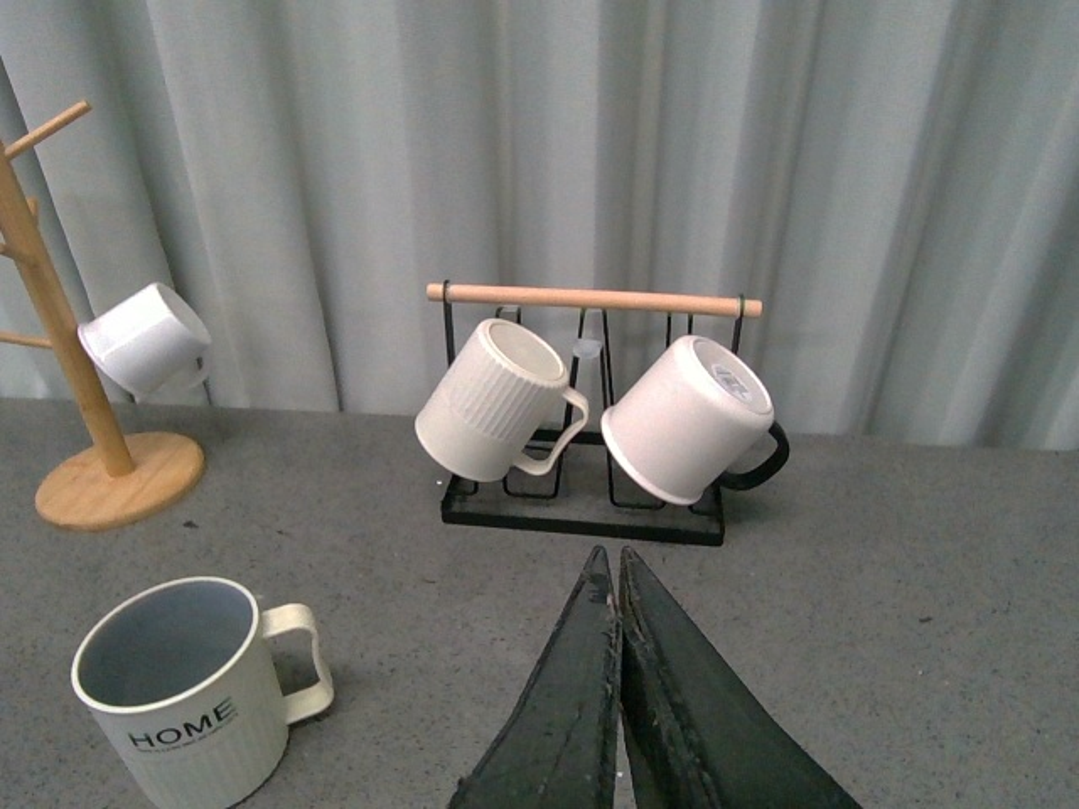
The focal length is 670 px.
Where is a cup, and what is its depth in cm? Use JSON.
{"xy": [174, 675], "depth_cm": 36.5}
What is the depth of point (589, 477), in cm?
59.2
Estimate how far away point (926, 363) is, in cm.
64.2
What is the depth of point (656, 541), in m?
0.527
